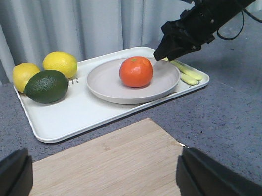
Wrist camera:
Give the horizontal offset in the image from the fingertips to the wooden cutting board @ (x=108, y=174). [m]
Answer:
0.009 meters to the right, more or less.
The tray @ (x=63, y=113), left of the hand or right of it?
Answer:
Easy: left.
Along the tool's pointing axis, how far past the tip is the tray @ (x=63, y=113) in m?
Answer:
About 0.345 meters.
